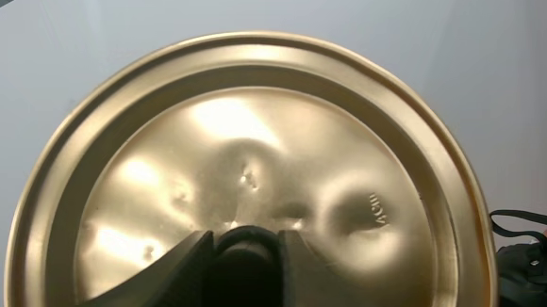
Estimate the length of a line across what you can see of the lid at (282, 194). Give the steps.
Actual size ≈ 17.0 cm
Edges: (35, 167), (488, 218)
Size in the image = √((488 − 35)² + (218 − 167)²) = 456 px
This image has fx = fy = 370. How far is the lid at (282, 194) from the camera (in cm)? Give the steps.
Distance from the camera = focal length × actual size ÷ size in the image = 370 × 17.0 ÷ 456 = 13.8 cm
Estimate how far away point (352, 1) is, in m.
0.522
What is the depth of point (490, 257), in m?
0.127
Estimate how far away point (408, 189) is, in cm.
14.1
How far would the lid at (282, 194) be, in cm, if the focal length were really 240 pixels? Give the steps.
Distance from the camera = focal length × actual size ÷ size in the image = 240 × 17.0 ÷ 456 = 8.9 cm
